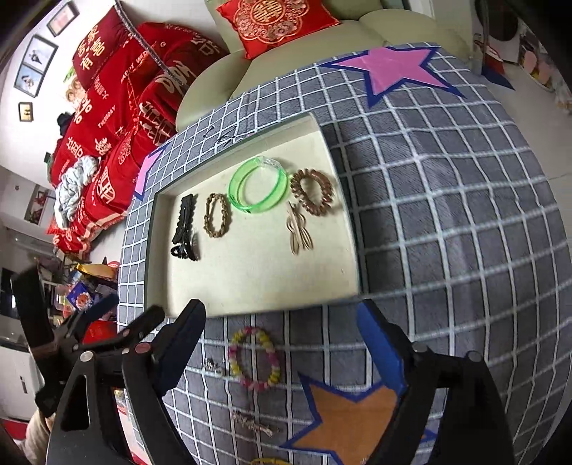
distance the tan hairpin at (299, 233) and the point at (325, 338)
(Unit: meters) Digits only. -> 0.107
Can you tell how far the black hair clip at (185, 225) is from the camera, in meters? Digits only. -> 0.304
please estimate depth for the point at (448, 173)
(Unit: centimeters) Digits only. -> 16.7
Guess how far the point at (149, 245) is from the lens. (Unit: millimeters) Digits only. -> 305
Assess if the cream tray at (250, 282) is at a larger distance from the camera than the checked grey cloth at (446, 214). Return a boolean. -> true
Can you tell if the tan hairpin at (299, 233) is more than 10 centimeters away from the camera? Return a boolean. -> true
